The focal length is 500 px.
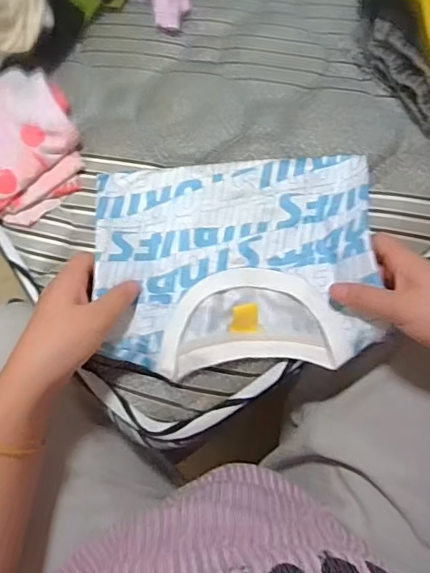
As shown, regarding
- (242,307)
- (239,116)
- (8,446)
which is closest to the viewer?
(8,446)

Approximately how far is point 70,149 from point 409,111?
1.239ft

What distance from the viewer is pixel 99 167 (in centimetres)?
52.8

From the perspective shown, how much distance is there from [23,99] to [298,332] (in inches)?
14.43

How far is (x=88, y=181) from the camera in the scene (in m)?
0.526

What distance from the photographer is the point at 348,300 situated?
1.444 ft

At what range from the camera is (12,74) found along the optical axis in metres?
0.540

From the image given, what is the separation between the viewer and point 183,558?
37.3 cm

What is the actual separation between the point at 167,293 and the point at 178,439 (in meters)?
0.136

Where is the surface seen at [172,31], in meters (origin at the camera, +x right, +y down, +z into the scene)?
(-0.052, -0.314, 0.567)

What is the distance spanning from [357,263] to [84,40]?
418mm

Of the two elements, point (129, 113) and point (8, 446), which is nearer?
point (8, 446)

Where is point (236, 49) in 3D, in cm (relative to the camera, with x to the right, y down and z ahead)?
(2.6, -28.8, 56.5)

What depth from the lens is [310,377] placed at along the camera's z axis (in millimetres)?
604

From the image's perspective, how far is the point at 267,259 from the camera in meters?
0.503

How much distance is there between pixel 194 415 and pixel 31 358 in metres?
0.167

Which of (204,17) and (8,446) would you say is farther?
(204,17)

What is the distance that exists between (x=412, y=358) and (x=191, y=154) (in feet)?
1.006

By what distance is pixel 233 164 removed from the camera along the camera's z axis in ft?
1.699

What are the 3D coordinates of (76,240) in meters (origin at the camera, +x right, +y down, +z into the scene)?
(-0.151, -0.055, 0.535)

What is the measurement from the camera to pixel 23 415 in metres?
0.398

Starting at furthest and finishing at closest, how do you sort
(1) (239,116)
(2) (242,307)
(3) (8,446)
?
1. (1) (239,116)
2. (2) (242,307)
3. (3) (8,446)
